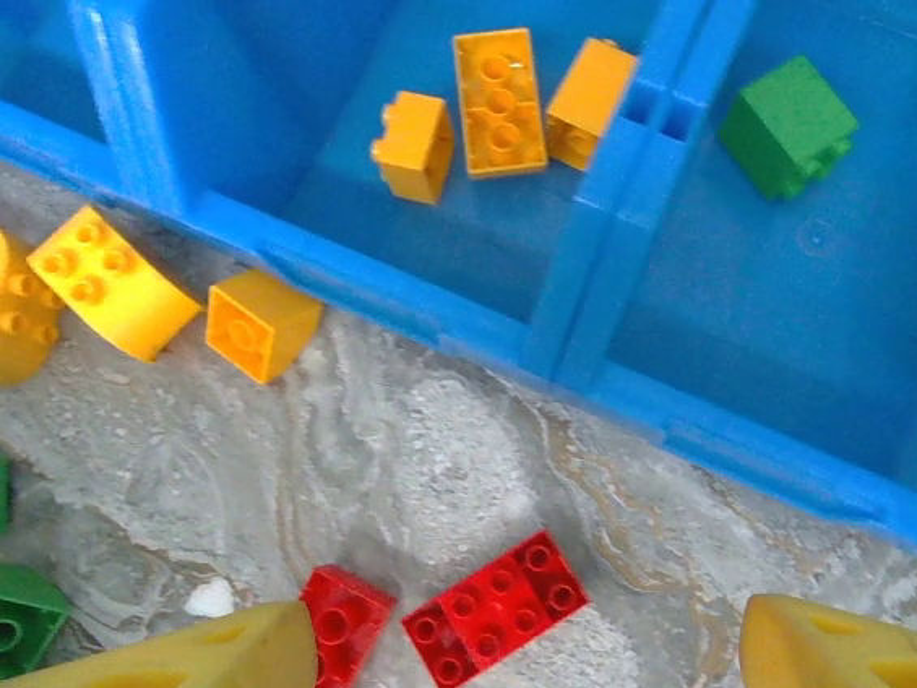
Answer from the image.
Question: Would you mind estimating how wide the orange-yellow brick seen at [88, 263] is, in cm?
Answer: 3.2 cm

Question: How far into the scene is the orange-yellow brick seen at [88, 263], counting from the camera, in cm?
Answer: 23.8 cm

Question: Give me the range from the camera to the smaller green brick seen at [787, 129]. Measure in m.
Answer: 0.246 m

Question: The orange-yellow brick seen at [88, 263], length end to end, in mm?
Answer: 58 mm

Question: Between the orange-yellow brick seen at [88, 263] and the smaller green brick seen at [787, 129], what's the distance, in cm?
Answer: 27.4 cm

